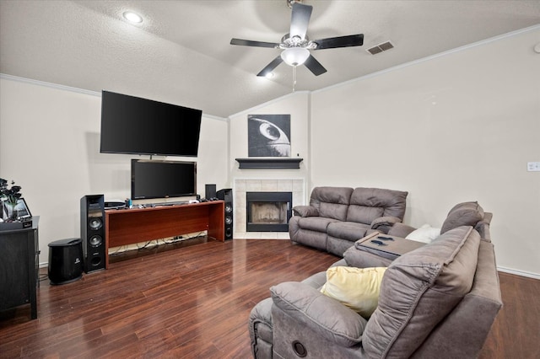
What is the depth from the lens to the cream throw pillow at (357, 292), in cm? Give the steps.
Edges: (320, 291), (380, 291)
True size across the view ≈ 29.0 cm
Apparent size = 380 − 320 = 60 px
Focal length ≈ 230 px
Distance = focal length × true size ÷ apparent size = 230 × 29.0 ÷ 60 = 111.2 cm
